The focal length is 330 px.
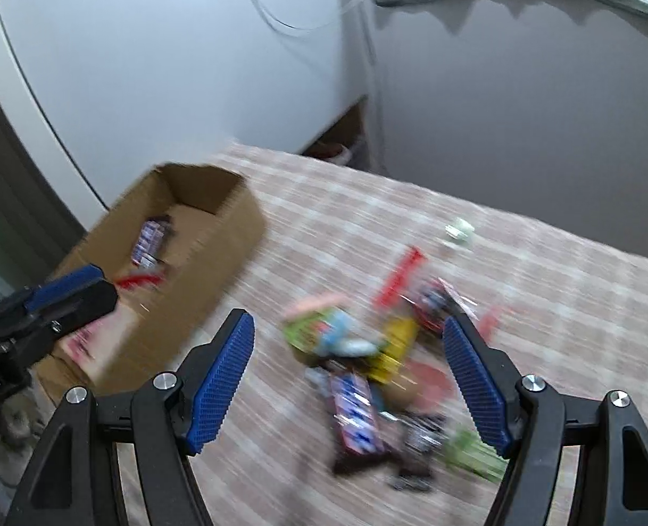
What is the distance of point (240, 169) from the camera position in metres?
0.395

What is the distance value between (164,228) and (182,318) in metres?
0.130

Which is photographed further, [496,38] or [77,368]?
[496,38]

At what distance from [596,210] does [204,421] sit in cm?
81.5

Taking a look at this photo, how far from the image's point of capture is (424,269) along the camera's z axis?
250mm

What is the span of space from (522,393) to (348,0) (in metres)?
0.749

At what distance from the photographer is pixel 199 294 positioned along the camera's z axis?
252 millimetres

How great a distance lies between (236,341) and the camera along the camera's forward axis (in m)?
0.104

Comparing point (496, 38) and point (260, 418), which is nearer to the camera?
point (260, 418)

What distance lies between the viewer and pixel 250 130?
506mm

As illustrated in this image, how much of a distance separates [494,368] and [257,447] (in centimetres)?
17.5

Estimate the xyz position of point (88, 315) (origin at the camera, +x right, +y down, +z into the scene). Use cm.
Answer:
(-11.2, 2.8, 12.5)

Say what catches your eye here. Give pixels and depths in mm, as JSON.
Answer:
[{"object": "table", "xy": [582, 294], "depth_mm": 195}, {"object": "dark bar", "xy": [357, 408], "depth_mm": 182}]

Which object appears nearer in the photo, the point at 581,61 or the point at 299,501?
the point at 299,501

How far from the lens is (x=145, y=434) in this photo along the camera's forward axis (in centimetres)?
5.8

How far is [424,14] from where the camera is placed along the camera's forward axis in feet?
1.581

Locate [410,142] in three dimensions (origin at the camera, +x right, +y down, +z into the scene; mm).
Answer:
(217, -300, 764)

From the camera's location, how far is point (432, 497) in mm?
152
